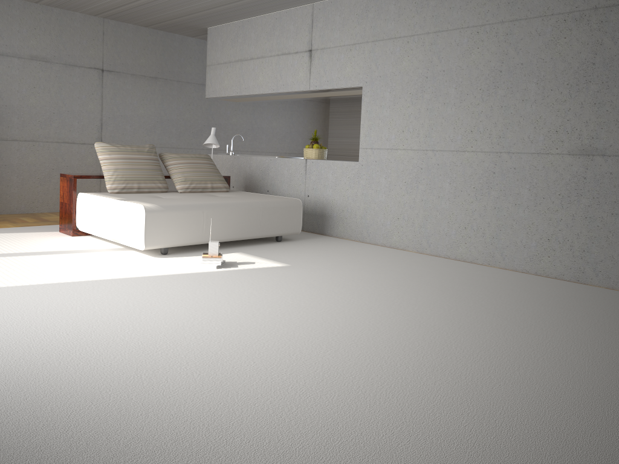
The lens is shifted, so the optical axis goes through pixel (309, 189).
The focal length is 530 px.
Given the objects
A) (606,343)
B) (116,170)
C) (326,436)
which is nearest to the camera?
(326,436)

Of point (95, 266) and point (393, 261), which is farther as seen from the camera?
point (393, 261)

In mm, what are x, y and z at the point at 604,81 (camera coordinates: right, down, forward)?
(2636, -967, 4779)

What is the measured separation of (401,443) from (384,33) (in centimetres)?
532

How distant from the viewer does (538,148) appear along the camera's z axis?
204 inches

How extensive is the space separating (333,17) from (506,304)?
4.48 metres

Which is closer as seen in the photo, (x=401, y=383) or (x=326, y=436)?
(x=326, y=436)

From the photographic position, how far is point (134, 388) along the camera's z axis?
93.8 inches

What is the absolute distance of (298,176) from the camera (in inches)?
297

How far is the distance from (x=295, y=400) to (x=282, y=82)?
597 cm

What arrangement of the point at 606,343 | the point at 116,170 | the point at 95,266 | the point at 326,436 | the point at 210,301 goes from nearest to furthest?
the point at 326,436
the point at 606,343
the point at 210,301
the point at 95,266
the point at 116,170

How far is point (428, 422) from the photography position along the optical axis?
2.19m

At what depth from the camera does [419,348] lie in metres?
3.05

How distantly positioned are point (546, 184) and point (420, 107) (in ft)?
5.48

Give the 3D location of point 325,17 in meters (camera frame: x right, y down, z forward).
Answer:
(0.21, -2.30, 7.15)

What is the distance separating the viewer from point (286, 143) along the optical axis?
11766 millimetres

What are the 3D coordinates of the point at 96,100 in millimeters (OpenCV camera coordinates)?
(-3472, -1446, 8706)

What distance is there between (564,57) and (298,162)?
12.1ft

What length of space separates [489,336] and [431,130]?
315 cm

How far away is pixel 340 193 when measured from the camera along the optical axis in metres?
7.01

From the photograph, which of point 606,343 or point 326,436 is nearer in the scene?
point 326,436

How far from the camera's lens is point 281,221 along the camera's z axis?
638cm

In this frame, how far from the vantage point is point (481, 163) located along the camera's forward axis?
561 cm
